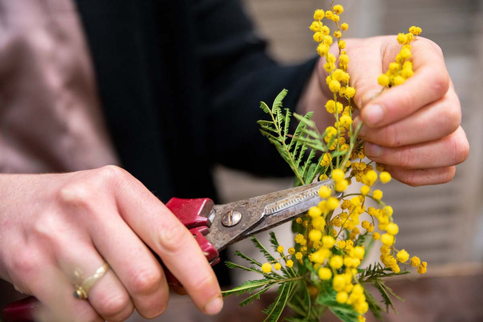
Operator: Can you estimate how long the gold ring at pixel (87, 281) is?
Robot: Approx. 2.3 centimeters
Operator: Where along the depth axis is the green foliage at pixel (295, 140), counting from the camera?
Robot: Approx. 24.6 centimeters
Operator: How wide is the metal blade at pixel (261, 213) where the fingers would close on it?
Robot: Approx. 1.8 centimeters
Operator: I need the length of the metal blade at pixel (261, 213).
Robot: Approx. 7.2 centimeters
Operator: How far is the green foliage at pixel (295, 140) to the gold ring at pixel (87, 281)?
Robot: Approx. 12.6 centimeters
